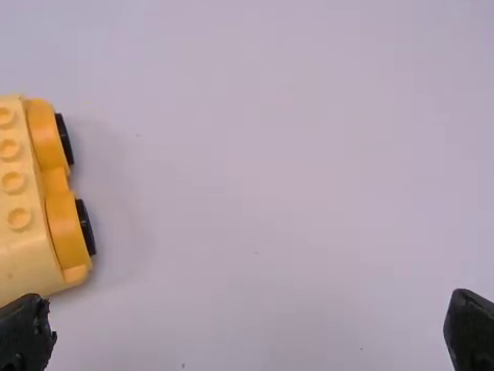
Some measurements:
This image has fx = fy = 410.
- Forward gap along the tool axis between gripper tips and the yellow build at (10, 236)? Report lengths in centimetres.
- 5.5 centimetres
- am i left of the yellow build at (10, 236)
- no
